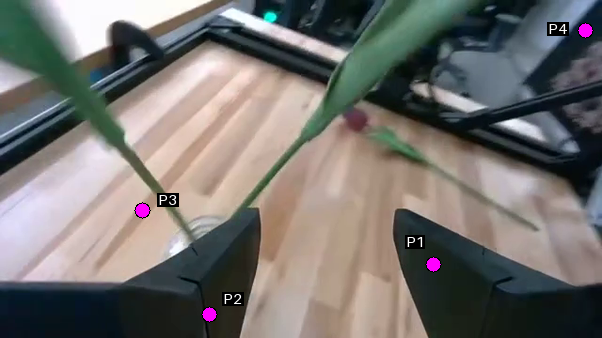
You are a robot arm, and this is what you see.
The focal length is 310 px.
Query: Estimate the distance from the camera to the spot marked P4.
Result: around 257.2 centimetres
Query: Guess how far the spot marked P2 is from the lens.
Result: around 6.1 centimetres
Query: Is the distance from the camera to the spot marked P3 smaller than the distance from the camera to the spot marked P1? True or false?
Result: false
